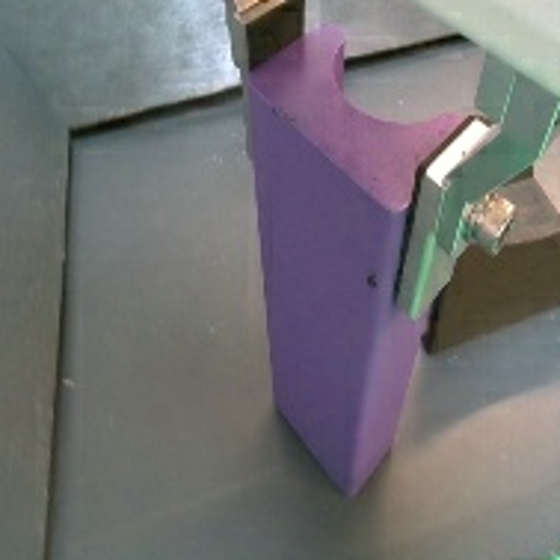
lens-to-spot at (34, 54) distance (cm)	37
depth order the spot at (410, 386) vs the spot at (25, 54) - farther	spot at (25, 54)
farther item, the spot at (345, 528) vs the spot at (511, 84)	spot at (345, 528)
the spot at (185, 413) camera depth (cm)	26
Euclidean the spot at (410, 386)–the spot at (345, 528) (cm)	7
depth to the spot at (122, 217) (cm)	34
